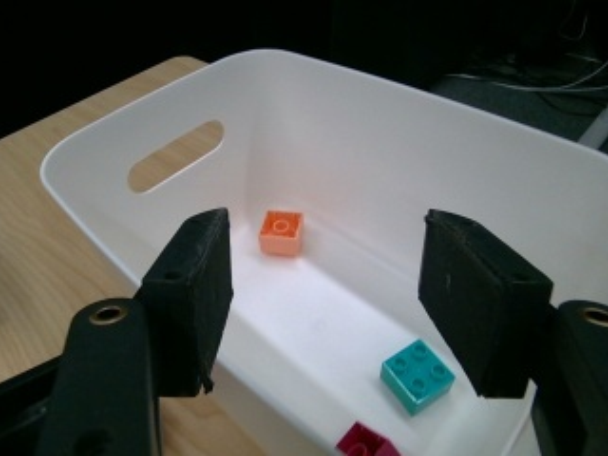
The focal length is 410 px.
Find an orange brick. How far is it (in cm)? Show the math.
Pixel: (284, 232)
Opposite edges: (280, 211), (280, 255)
Size in the image = 255 - 211 = 44 px
Physical size: about 3.7 cm
Depth = focal length * physical size / size in the image = 410 * 3.7 / 44 = 34.5 cm
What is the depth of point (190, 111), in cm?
28.4
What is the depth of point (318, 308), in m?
0.312
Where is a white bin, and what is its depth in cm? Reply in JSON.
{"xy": [555, 179], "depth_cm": 20.6}
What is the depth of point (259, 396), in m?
0.123
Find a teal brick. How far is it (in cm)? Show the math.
Pixel: (417, 375)
Opposite edges: (399, 352), (436, 400)
Size in the image = sqrt((436 - 399)^2 + (400 - 352)^2) = 61 px
Physical size: about 3.5 cm
Depth = focal length * physical size / size in the image = 410 * 3.5 / 61 = 23.5 cm
